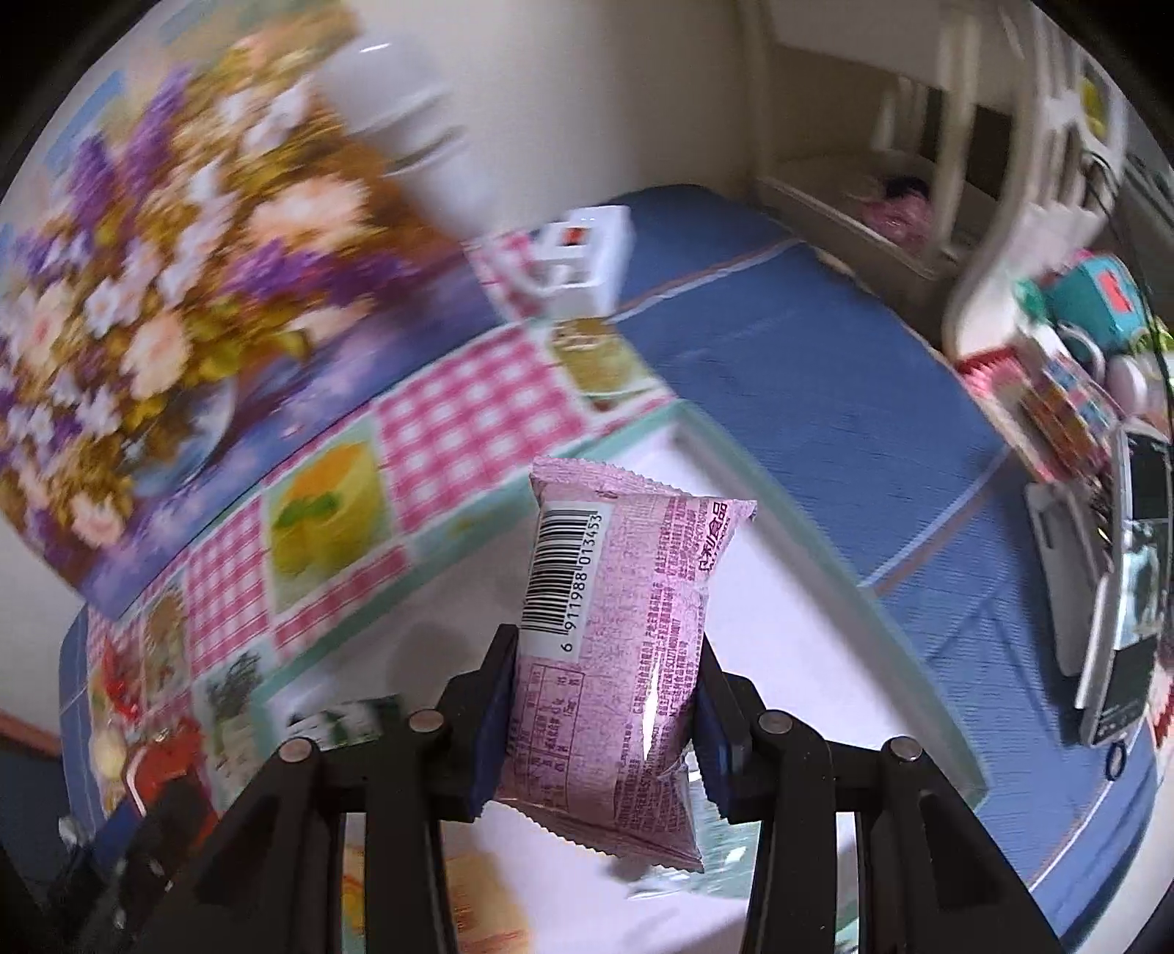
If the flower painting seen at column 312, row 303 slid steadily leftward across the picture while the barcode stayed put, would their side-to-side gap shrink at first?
No
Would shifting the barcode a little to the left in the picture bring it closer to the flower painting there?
Yes
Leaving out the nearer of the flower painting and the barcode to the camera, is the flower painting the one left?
Yes
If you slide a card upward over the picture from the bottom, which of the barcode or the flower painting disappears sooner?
The barcode
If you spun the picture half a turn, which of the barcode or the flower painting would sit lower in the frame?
The flower painting
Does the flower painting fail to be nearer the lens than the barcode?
Yes
